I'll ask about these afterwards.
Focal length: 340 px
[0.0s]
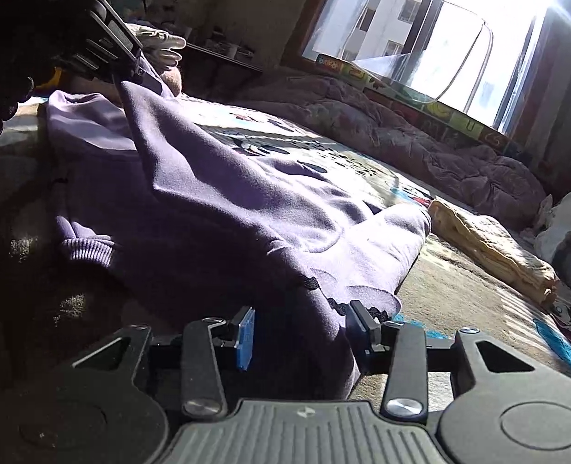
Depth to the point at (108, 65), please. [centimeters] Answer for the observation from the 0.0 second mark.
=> roughly 23.4 cm
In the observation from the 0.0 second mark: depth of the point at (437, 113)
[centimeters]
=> roughly 164.5 cm
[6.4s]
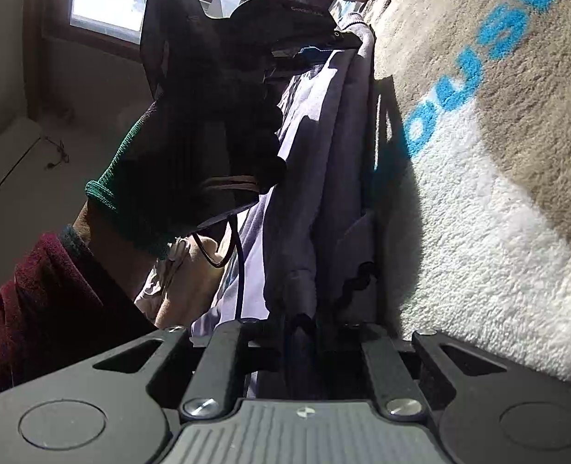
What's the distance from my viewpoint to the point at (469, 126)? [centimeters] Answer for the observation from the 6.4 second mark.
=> roughly 10.7 cm
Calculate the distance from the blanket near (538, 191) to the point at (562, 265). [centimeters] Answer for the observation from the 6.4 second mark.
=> roughly 2.3 cm
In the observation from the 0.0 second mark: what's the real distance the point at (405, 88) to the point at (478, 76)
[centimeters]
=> roughly 43.5 cm
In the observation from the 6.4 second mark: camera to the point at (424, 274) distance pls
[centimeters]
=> roughly 11.0 cm
